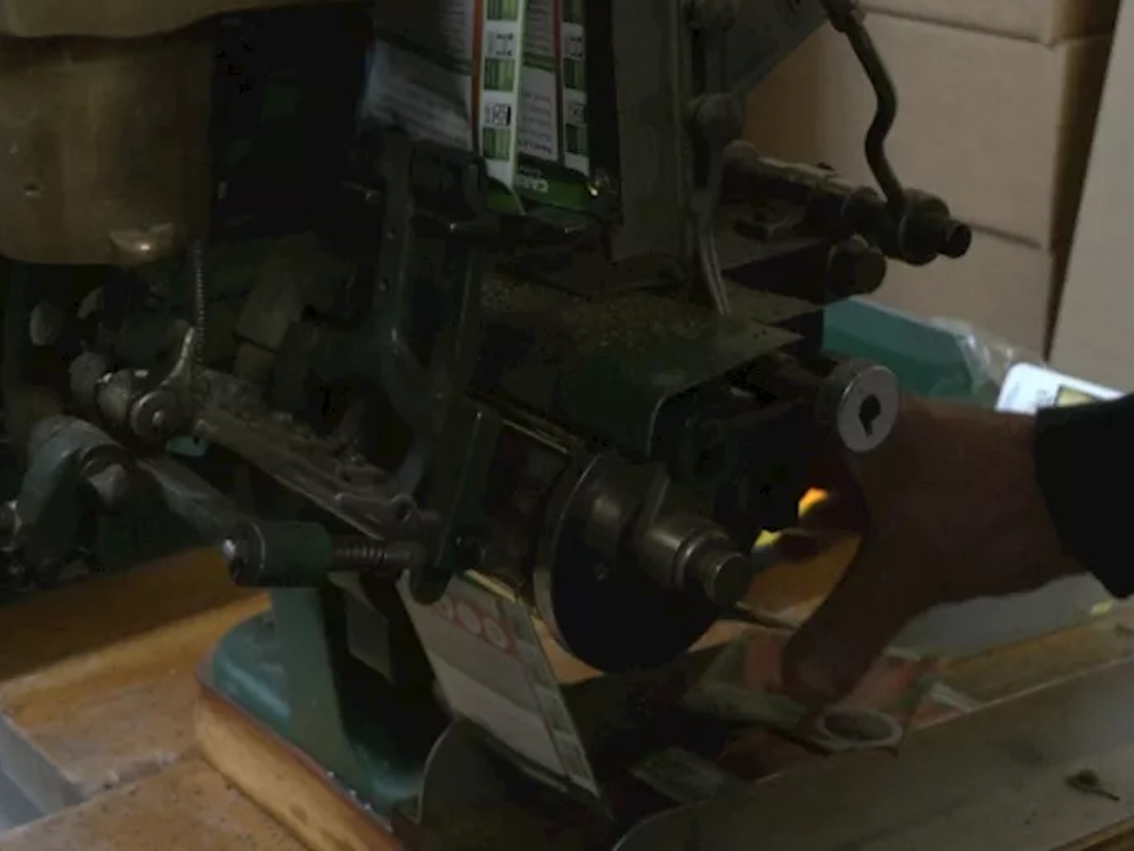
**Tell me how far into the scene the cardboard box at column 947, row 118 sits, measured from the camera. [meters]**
1.72

